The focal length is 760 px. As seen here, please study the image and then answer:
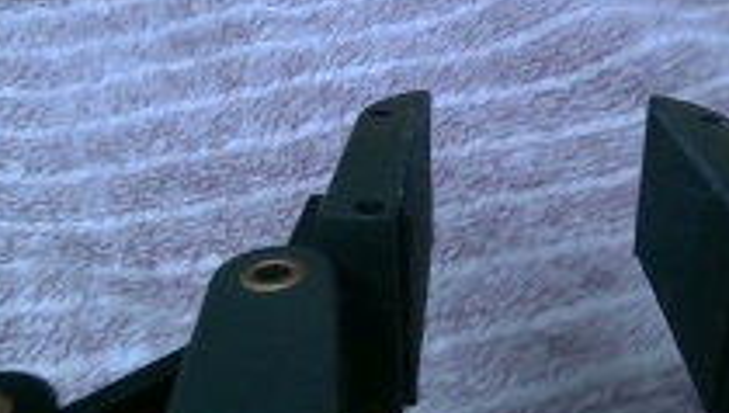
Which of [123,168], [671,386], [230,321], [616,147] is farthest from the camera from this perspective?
[123,168]

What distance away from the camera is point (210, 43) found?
199 millimetres

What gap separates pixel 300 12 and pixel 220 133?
4.2 cm

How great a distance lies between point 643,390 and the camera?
12.6 cm

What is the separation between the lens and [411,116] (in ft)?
0.322

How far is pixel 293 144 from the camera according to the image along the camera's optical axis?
17.6 centimetres

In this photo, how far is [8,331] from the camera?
16.1 centimetres

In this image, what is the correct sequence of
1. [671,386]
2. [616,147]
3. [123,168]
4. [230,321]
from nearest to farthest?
[230,321] → [671,386] → [616,147] → [123,168]

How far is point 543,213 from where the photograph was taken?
15.1 centimetres

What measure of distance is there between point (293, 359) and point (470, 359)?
0.080m

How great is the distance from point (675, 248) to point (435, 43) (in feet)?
0.361

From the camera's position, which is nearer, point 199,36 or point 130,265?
point 130,265

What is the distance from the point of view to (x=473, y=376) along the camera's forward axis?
136 mm

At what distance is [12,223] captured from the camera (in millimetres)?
178

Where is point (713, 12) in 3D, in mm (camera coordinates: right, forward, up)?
(85, 172, 47)

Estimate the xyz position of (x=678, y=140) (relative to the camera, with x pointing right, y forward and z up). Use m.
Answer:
(0.038, 0.086, 0.008)

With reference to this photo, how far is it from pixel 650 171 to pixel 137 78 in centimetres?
14.1

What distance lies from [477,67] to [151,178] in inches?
3.10

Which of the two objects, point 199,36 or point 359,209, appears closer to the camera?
point 359,209

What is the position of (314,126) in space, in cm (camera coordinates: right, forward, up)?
(-1.1, 17.7, 1.9)

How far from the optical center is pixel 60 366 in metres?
0.154

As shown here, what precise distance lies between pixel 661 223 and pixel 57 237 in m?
0.131

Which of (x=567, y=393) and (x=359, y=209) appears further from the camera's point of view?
(x=567, y=393)
